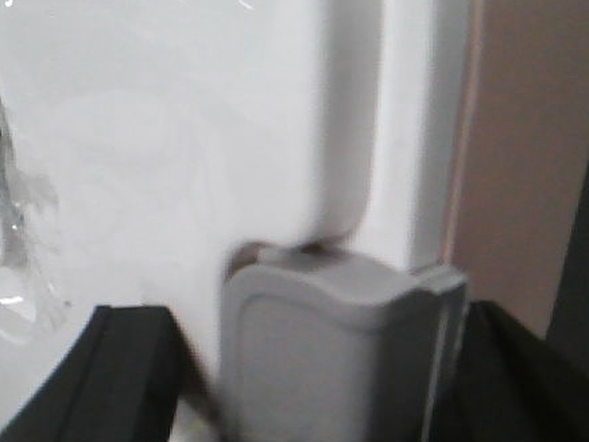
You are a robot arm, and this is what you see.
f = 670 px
camera-to-grey latch handle located at x=328, y=367 distance: 3.3 inches
range point x=330, y=144 to the grey latch handle located at x=328, y=367: 1.1 inches
point x=73, y=76 camera range: 4.4 inches
point x=330, y=144 depth from viewpoint: 3.1 inches
point x=73, y=76 / point x=46, y=108 distance: 0.6 inches
closer to viewer point x=152, y=255 vs point x=312, y=220: Point x=312, y=220
